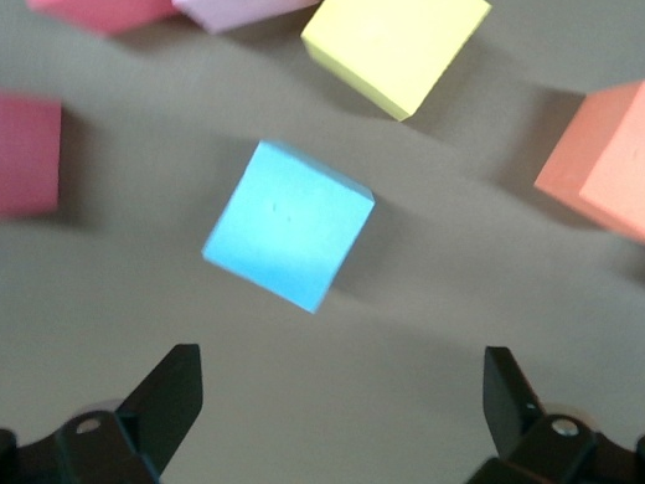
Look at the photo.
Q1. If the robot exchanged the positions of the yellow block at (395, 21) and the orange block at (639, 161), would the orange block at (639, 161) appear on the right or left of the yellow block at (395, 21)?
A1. Left

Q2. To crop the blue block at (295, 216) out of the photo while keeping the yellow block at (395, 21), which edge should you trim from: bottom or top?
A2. Bottom

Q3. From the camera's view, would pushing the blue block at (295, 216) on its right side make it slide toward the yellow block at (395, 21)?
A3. No

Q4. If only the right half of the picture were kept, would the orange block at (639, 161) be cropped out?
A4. No

